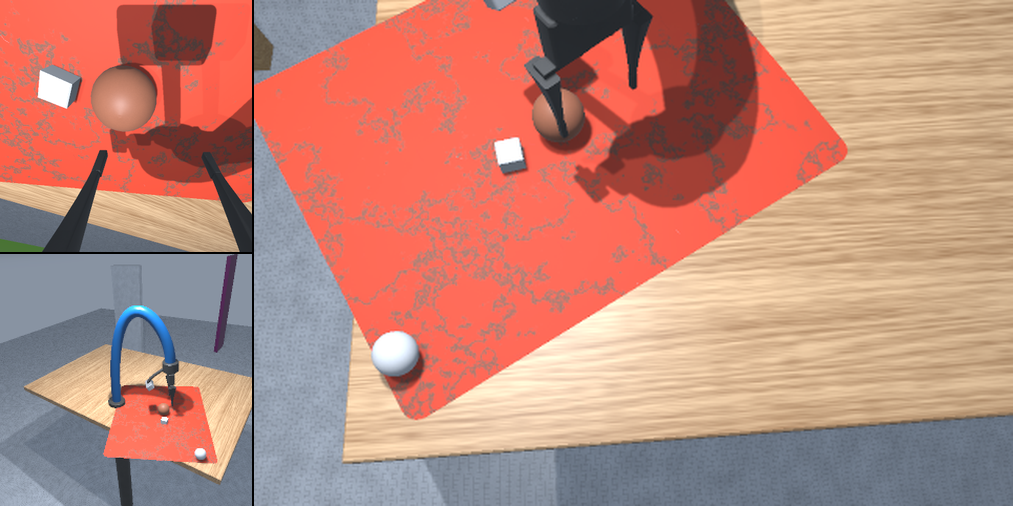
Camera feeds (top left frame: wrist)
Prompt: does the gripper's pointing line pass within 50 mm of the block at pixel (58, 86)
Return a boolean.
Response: False

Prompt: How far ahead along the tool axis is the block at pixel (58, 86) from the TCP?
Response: 33 mm.

